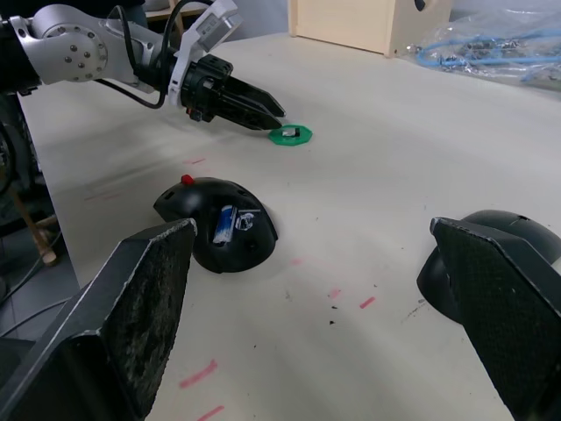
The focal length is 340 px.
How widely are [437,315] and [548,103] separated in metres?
0.38

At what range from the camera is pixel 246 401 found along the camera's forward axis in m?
0.16

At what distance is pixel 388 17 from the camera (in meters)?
0.60

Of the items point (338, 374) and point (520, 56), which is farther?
point (520, 56)

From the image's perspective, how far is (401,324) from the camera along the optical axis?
18.4 cm

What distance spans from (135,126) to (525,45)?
59.3 cm

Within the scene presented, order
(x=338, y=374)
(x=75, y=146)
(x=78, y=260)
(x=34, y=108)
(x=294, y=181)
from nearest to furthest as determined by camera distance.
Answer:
1. (x=338, y=374)
2. (x=78, y=260)
3. (x=294, y=181)
4. (x=75, y=146)
5. (x=34, y=108)

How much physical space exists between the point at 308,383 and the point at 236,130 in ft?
0.98

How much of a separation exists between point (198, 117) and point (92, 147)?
12.9cm

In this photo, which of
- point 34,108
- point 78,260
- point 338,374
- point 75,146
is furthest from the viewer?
point 34,108

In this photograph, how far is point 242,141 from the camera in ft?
1.22

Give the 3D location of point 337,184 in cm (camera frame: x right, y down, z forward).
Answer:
(4.9, -1.9, 29.4)

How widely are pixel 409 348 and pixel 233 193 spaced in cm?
14.9

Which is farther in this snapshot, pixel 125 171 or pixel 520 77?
pixel 520 77

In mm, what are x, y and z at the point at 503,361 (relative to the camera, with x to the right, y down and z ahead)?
(47, 32, 71)

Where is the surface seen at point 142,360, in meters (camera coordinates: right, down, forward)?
(-0.027, 0.030, 0.066)

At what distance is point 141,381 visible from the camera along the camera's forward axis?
66 millimetres

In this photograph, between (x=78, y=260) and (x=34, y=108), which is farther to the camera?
(x=34, y=108)

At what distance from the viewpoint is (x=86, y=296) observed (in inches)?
2.39

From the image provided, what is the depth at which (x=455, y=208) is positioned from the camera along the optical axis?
0.841ft

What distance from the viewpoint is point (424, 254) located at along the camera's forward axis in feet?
0.73

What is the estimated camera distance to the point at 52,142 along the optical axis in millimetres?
404

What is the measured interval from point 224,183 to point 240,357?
126 mm
